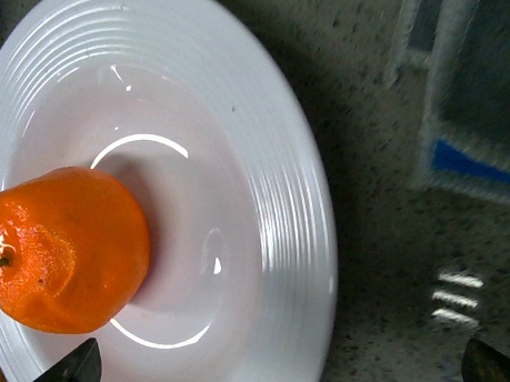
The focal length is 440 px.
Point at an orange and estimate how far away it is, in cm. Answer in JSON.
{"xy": [63, 251], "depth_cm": 16.9}
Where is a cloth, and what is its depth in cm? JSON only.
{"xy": [503, 89], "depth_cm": 11.9}
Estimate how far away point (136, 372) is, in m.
0.213
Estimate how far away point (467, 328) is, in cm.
14.6
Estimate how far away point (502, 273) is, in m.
0.138
